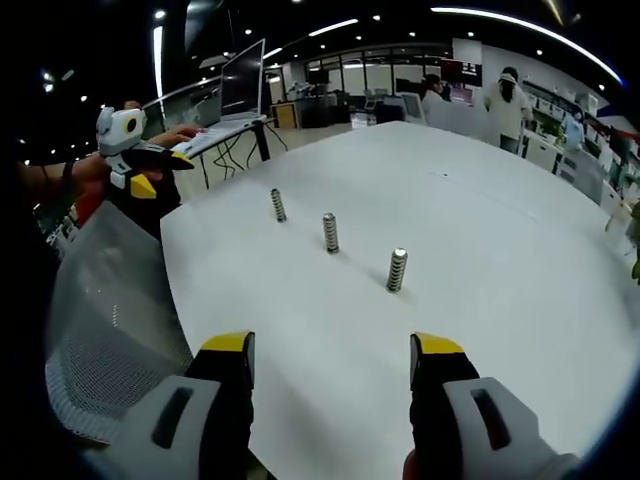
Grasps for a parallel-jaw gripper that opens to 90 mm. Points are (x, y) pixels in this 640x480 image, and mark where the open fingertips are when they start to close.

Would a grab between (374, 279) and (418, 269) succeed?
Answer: Yes

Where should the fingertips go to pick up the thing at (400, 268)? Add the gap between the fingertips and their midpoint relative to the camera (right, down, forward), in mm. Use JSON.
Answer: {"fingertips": [[379, 286], [410, 260]], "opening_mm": 51, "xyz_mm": [71, 30, 213]}

